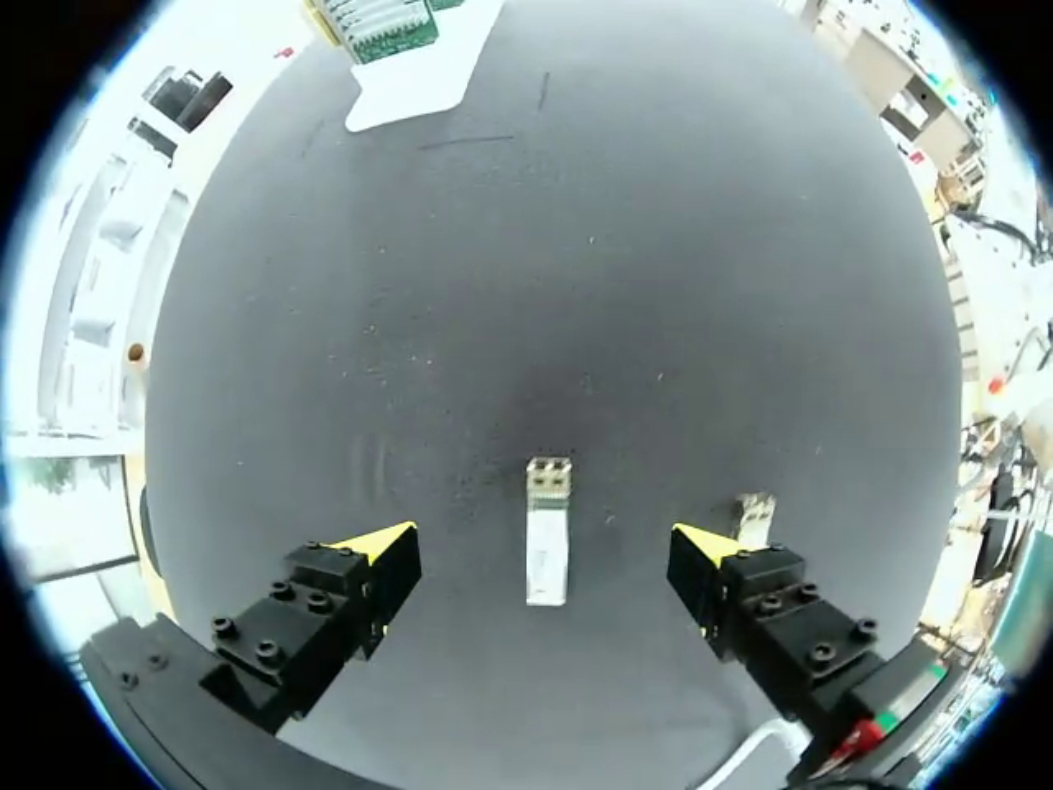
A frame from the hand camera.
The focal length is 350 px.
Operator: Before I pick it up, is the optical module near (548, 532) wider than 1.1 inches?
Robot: no
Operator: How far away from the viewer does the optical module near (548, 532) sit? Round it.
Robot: The optical module near (548, 532) sits about 5 inches away.
